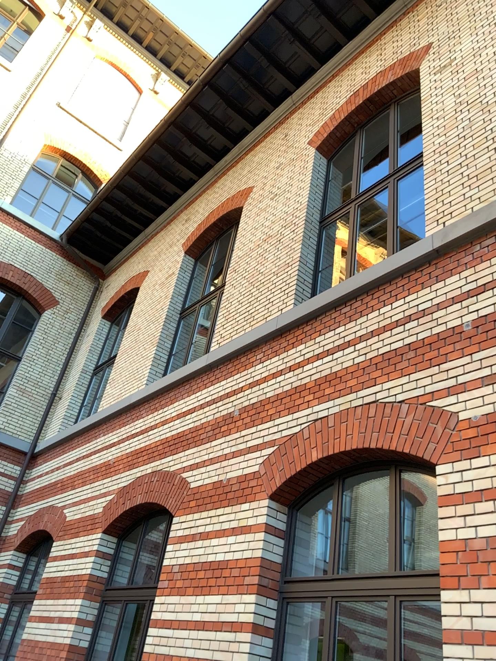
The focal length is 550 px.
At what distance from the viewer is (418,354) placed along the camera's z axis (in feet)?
14.3

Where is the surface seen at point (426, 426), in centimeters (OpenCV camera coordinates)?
(129, 74, 395)

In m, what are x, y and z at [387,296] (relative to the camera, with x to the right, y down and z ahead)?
(1.26, -0.24, 4.93)

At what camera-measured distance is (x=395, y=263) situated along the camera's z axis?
4945 mm

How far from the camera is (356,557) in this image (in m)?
4.30

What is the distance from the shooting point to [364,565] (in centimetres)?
422

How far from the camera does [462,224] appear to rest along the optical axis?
4473 mm

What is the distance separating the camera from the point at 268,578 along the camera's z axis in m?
4.52

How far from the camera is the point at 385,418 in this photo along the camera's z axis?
4297mm

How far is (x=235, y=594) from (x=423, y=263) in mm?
3340

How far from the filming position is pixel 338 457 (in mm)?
4555

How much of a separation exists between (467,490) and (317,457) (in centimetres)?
147

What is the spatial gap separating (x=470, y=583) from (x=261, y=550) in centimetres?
195

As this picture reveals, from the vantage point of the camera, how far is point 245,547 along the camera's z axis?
483cm

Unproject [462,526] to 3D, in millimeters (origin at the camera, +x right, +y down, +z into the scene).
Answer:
(1313, 1238, 3346)
